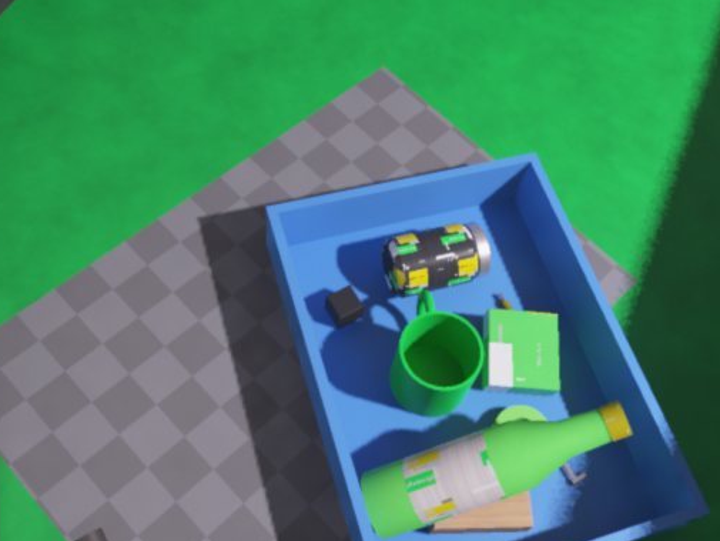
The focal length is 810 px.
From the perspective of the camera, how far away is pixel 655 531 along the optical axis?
69.7 centimetres

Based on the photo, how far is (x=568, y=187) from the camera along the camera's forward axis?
95.7cm

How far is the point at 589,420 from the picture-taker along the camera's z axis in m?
0.674

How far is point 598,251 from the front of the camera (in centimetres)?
91.7

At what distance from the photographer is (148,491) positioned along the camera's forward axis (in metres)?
0.751

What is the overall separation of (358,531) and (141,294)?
1.091 feet

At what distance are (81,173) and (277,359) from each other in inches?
12.12

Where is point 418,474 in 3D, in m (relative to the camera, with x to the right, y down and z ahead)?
(0.050, 0.173, 0.693)

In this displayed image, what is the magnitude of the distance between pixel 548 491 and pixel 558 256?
0.244m

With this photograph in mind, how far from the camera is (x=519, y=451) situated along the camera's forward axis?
67.0cm

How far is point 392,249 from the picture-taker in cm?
82.2

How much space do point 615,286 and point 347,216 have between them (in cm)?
30.9

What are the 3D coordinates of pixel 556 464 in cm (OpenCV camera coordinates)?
(16.4, 16.2, 67.7)

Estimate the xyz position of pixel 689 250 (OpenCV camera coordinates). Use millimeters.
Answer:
(382, -23, 929)

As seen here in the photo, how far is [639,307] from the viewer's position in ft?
2.912

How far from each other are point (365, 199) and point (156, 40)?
36.9 centimetres

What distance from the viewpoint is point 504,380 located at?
797 mm

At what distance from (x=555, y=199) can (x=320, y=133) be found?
11.37 inches
